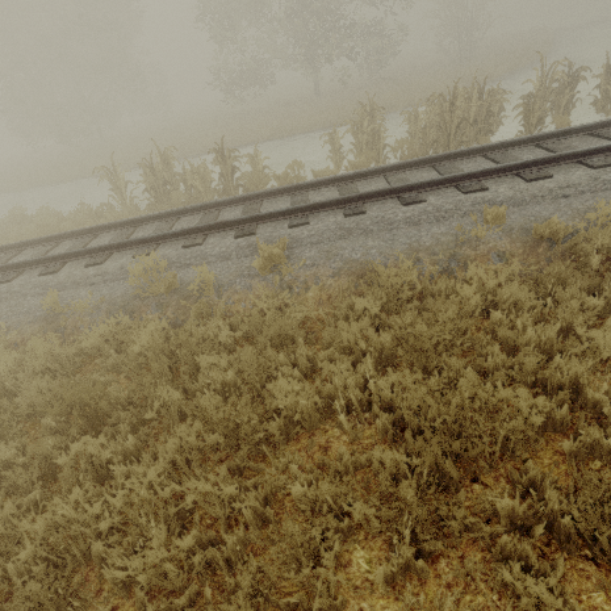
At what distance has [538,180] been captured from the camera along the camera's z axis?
7.19m

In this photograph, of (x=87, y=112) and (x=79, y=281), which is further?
(x=87, y=112)

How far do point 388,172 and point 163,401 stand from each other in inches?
265

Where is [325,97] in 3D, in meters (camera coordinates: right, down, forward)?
(1.15, -13.05, 27.58)

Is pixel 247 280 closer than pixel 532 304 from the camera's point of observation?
No

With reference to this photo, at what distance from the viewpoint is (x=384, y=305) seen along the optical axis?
5.81 meters

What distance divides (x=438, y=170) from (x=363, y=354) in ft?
17.4

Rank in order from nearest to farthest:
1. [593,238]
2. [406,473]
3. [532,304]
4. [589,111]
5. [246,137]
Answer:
[406,473] < [532,304] < [593,238] < [589,111] < [246,137]

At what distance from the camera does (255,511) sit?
3345 millimetres

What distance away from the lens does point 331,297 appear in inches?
240

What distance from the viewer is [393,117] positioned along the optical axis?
20.0m

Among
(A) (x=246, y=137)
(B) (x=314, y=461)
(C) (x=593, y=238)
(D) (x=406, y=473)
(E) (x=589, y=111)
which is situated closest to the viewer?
(D) (x=406, y=473)

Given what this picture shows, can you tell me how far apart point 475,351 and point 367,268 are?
1.75 meters

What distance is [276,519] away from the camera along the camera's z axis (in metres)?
3.45

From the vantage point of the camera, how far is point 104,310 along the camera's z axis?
6.55 m

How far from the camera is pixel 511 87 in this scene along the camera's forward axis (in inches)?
810

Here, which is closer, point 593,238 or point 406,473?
point 406,473

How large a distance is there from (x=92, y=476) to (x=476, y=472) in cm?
365

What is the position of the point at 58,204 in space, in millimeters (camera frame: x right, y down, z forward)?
(-11337, -4589, 18898)

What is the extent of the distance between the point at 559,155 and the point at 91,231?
945cm

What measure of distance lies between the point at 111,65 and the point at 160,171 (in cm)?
2321

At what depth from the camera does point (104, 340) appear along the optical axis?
20.9 ft
